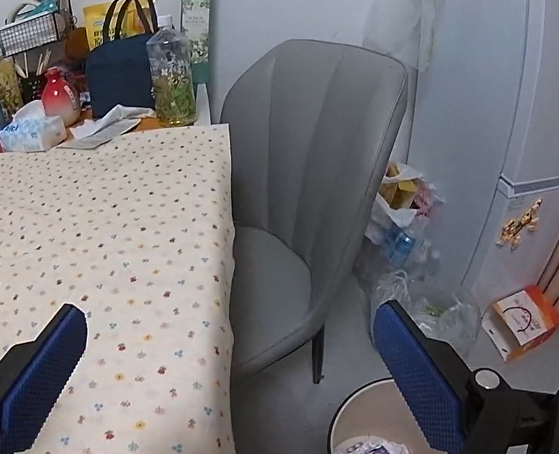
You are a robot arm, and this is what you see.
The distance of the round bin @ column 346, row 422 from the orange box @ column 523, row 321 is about 84 cm.
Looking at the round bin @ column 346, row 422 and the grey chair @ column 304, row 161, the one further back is the grey chair.
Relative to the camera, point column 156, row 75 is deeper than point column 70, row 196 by 17 cm.
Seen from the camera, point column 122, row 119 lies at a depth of 73 cm.
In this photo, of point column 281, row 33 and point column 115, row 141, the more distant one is point column 281, row 33.
